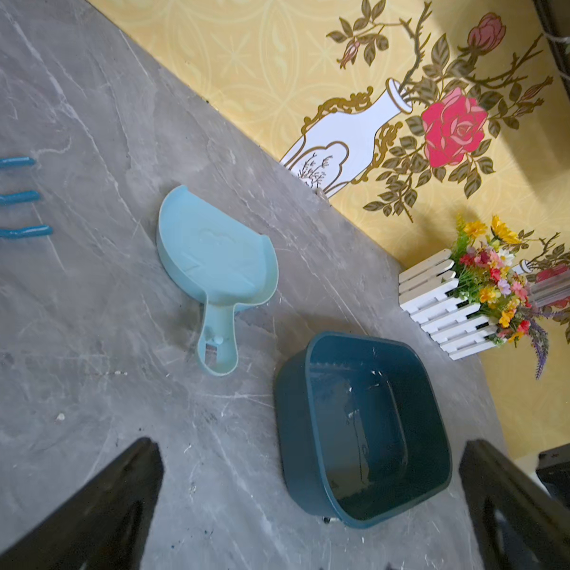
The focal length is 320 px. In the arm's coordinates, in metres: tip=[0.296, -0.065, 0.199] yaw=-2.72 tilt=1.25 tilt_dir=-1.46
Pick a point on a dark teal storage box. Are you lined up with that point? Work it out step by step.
Dark teal storage box: at (362, 434)
Spot straight below the gripper: (103, 501)
Offset right in the picture: about 0.277 m
Offset up in the picture: about 0.082 m
Picture right, in the arm's axes = (cos(yaw), sin(yaw)) = (cos(-2.72), sin(-2.72)) = (-0.912, -0.409)
Picture up, in the arm's axes = (-sin(yaw), cos(yaw)) = (0.409, -0.912)
Move = offset right * picture right + offset up * picture up = 0.277 * (-0.912, -0.409) + 0.082 * (0.409, -0.912) = (-0.219, -0.188) m
Goal = tip + move = (0.296, -0.065) + (-0.219, -0.188) = (0.077, -0.253) m
Distance to move = sqrt((-0.219)^2 + (-0.188)^2) = 0.289 m
Lined up (within 0.02 m)? 0.289 >= 0.02, so no
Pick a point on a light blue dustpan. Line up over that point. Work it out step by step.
Light blue dustpan: at (220, 262)
Spot straight below the gripper: (103, 501)
Offset right in the picture: about 0.043 m
Offset up in the picture: about 0.216 m
Picture right, in the arm's axes = (cos(yaw), sin(yaw)) = (cos(-2.72), sin(-2.72)) = (-0.912, -0.409)
Picture up, in the arm's axes = (-sin(yaw), cos(yaw)) = (0.409, -0.912)
Move = offset right * picture right + offset up * picture up = 0.043 * (-0.912, -0.409) + 0.216 * (0.409, -0.912) = (0.049, -0.215) m
Goal = tip + move = (0.296, -0.065) + (0.049, -0.215) = (0.345, -0.280) m
Distance to move = sqrt(0.049^2 + (-0.215)^2) = 0.221 m
Lined up to begin with (within 0.02 m)? 0.221 >= 0.02, so no
